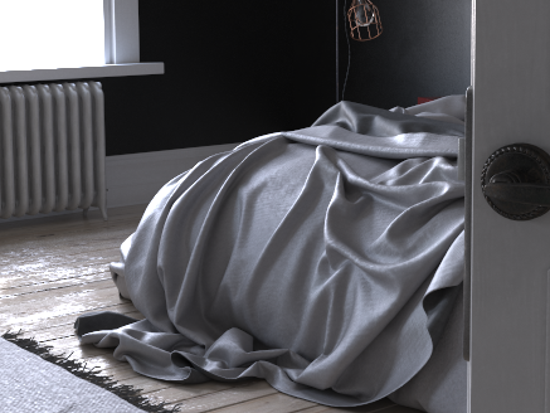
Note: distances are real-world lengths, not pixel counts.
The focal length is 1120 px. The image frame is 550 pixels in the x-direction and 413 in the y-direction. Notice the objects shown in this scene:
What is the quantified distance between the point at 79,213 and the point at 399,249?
3719 millimetres

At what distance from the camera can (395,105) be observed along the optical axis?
7.21 m

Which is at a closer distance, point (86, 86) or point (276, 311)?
point (276, 311)

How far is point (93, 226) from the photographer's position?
6.39m

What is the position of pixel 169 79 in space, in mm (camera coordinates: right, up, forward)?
(-685, 823, 7214)

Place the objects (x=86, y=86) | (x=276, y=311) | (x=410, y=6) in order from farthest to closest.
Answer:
(x=410, y=6)
(x=86, y=86)
(x=276, y=311)

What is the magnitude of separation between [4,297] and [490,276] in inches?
149

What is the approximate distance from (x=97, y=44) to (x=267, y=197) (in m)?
3.12

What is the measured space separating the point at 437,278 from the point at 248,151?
1.33 m

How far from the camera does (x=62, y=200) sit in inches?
251

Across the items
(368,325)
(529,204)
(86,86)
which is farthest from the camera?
(86,86)

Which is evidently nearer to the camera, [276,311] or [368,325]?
[368,325]

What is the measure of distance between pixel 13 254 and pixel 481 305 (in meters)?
4.62

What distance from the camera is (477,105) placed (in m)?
1.20

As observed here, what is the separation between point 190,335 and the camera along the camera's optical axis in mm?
3862

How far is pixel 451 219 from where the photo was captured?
3.37 m

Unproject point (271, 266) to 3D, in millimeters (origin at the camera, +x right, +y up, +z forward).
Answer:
(-16, -202, 3821)

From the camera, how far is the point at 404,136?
412 centimetres

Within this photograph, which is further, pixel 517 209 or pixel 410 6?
pixel 410 6

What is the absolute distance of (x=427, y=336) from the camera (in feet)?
10.6

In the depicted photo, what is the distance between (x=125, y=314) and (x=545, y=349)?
11.2ft

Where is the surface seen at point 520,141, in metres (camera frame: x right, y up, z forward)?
(0.25, 0.07, 1.18)

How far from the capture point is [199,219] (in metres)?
4.15
